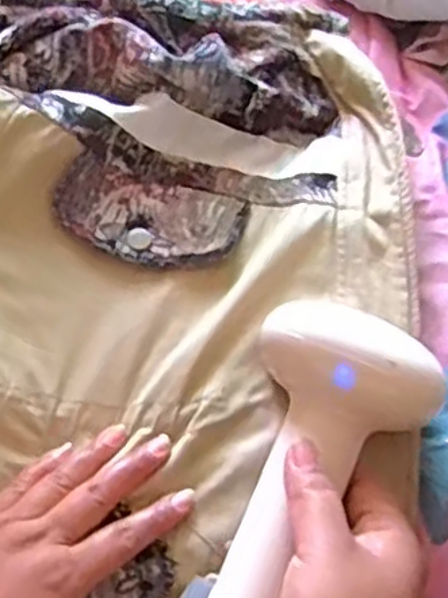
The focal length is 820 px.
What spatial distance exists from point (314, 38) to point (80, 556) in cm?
40.9

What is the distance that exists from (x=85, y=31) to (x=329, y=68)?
18.5 centimetres

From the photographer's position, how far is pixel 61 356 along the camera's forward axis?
0.52 meters

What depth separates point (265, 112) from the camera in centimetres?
59.6

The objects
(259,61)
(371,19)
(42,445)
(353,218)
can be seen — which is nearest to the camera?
(42,445)

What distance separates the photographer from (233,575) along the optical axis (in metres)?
0.39

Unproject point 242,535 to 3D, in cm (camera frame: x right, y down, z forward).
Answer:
(0.8, 11.1, 39.9)

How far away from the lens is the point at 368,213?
0.55 m

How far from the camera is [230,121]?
0.60 meters

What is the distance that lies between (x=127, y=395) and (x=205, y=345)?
0.06 meters

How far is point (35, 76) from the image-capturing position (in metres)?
0.56

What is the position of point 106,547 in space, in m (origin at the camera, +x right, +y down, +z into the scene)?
(-0.064, 0.133, 0.447)

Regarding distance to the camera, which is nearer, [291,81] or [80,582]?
[80,582]

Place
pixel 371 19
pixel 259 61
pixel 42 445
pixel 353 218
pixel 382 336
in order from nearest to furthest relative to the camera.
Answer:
pixel 382 336 < pixel 42 445 < pixel 353 218 < pixel 259 61 < pixel 371 19

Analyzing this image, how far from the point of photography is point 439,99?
2.062ft

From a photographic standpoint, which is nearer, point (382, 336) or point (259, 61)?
point (382, 336)

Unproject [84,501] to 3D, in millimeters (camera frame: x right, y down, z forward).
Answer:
(-77, 111, 456)

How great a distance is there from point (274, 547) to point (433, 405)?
10.5 centimetres

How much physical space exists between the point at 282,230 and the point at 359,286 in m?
0.06

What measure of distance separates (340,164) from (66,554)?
311 millimetres

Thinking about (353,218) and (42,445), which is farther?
(353,218)

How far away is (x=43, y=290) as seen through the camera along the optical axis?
20.86 inches

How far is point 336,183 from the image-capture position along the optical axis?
55.9cm
